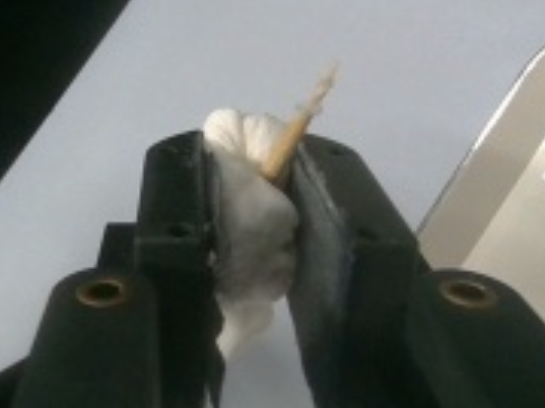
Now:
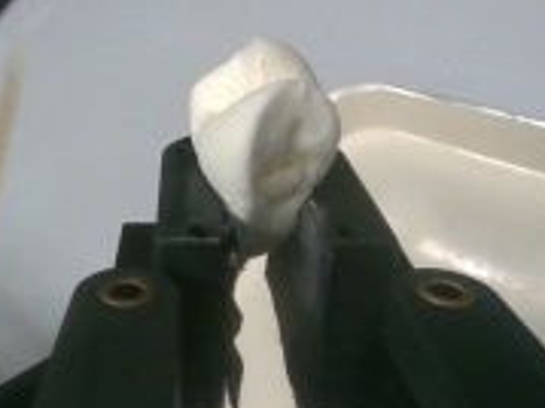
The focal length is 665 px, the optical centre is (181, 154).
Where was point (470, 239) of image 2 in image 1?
out of view
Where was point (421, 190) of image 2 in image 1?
out of view
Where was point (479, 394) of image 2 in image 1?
on the gripper
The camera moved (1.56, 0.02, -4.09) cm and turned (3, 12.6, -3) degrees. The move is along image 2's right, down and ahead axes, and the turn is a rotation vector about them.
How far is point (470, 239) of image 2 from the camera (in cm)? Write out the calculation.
Match in image 1: out of view, so can't triangulate
Depth by eye ≈ 21.5 cm
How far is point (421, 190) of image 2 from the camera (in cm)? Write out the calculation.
Match in image 1: out of view, so can't triangulate
Depth by eye ≈ 23.5 cm
